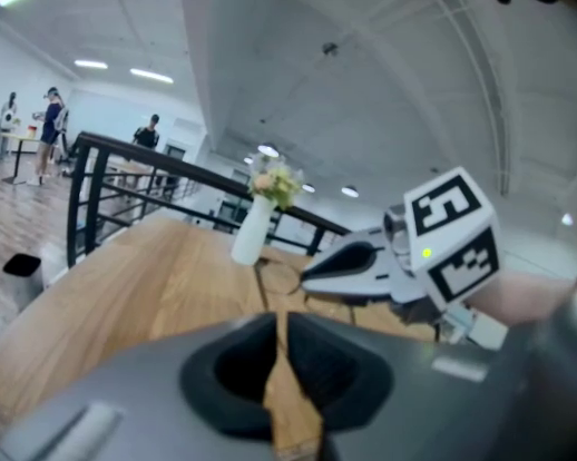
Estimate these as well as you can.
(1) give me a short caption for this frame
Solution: Gripper near glasses and a flower vase
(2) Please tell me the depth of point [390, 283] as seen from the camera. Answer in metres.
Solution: 0.13
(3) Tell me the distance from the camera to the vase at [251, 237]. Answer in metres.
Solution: 0.54
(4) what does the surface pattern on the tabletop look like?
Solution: It has a light brown wood grain.
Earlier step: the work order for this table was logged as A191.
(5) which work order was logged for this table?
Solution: A191
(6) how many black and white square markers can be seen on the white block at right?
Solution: two
